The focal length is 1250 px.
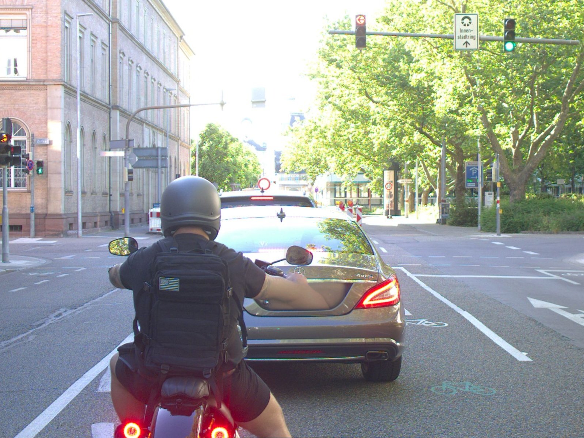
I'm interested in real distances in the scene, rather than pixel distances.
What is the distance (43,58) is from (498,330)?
36654mm

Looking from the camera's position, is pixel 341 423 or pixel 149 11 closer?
pixel 341 423

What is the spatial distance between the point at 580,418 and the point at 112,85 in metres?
51.1

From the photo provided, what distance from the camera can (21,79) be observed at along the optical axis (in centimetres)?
4838

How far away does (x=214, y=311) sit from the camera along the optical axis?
4840 mm

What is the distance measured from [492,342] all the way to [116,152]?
40.1m

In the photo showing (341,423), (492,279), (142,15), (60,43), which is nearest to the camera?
(341,423)

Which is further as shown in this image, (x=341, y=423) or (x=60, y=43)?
(x=60, y=43)

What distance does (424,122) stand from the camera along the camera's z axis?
2821 inches

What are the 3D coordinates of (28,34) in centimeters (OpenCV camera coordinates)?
(-1022, -712, 4867)

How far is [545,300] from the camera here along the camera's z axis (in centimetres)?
1910

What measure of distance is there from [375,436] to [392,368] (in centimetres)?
200

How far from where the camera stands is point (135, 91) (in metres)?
63.8

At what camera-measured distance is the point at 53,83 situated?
48330 millimetres

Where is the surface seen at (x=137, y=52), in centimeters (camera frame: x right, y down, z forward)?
(-794, -852, 6429)

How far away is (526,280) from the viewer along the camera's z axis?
23.9 metres

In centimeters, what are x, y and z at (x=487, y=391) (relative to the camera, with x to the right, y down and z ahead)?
(155, 136, 992)

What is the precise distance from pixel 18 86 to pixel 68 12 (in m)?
3.46

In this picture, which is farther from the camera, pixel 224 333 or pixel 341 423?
pixel 341 423

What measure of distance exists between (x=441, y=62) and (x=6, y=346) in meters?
46.2

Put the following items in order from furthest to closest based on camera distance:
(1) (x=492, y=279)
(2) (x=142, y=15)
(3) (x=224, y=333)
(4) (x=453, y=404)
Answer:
(2) (x=142, y=15) → (1) (x=492, y=279) → (4) (x=453, y=404) → (3) (x=224, y=333)

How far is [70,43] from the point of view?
4832 centimetres

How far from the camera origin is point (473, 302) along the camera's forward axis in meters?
18.4
